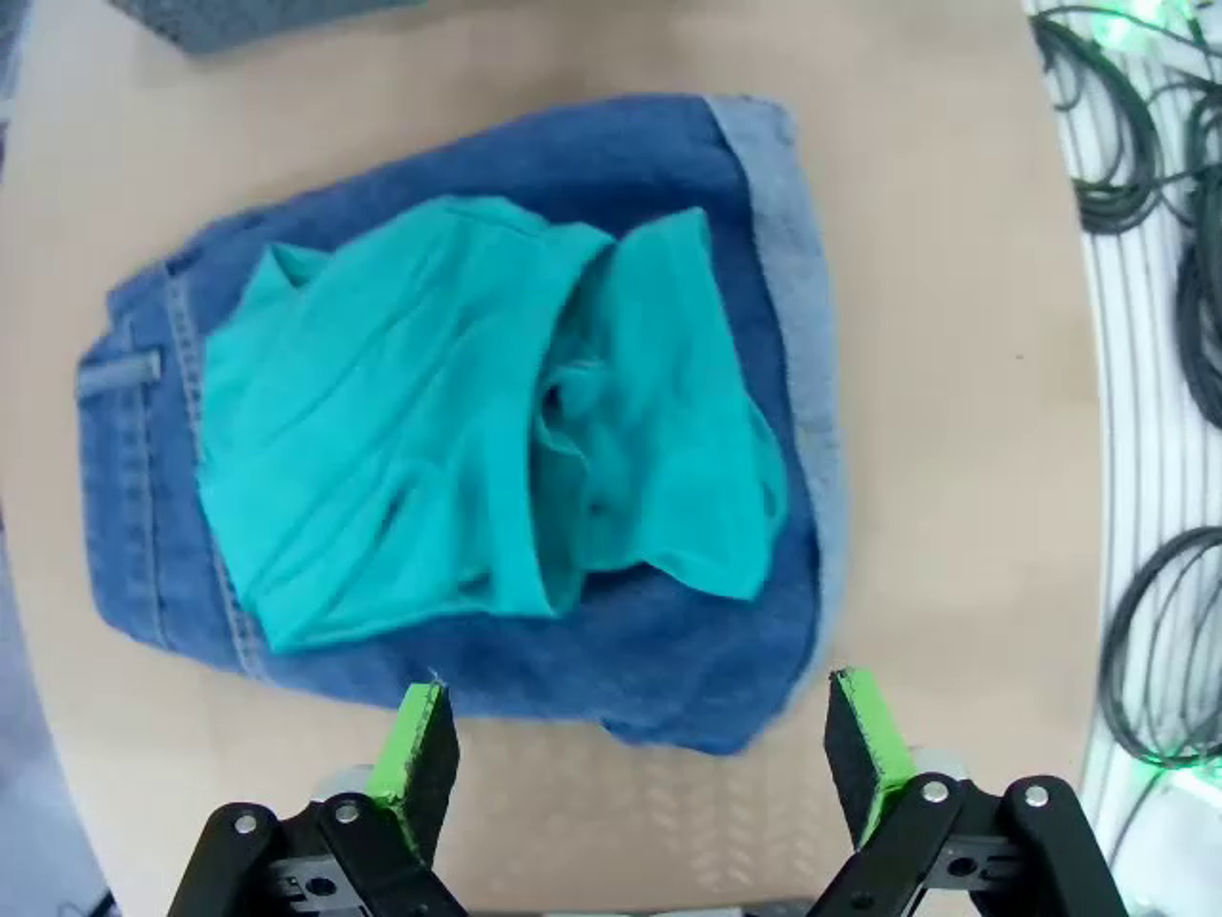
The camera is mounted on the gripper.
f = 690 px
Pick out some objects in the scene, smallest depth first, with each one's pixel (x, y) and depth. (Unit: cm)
teal cloth: [459, 405]; 21.1 cm
folded blue denim shorts: [648, 658]; 22.0 cm
coiled black cable: [1116, 201]; 40.4 cm

